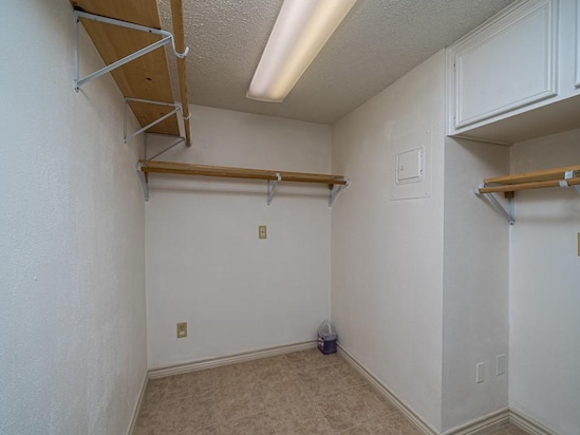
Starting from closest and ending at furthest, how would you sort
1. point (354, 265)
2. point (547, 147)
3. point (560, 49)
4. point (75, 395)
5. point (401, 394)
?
point (75, 395), point (560, 49), point (547, 147), point (401, 394), point (354, 265)

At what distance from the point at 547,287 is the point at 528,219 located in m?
0.42

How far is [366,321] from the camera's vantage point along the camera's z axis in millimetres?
2198

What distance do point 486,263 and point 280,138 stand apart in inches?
79.1

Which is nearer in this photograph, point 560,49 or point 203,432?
point 560,49

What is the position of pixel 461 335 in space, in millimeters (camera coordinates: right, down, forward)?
(1056, 725, 1557)

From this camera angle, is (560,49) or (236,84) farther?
(236,84)

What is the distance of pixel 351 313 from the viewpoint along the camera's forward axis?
7.91 feet

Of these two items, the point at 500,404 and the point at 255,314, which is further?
the point at 255,314

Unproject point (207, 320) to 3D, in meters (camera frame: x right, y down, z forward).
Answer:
(-0.74, 0.93, 2.36)

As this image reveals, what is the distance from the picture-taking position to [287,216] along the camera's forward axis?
263 centimetres

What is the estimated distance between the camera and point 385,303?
198 cm

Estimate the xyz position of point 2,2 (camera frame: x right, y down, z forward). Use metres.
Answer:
(-0.64, -0.48, 0.60)

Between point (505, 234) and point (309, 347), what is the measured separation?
6.57 feet

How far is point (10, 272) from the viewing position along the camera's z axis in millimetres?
610

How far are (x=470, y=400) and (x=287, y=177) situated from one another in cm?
203

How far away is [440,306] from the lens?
60.2 inches

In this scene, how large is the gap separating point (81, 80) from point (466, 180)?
195 cm

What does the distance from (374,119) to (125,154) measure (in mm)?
1824

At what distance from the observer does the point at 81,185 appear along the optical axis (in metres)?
0.99

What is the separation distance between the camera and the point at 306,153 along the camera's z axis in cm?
273

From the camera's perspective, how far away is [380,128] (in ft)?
6.73

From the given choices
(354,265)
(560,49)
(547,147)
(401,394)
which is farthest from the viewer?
(354,265)
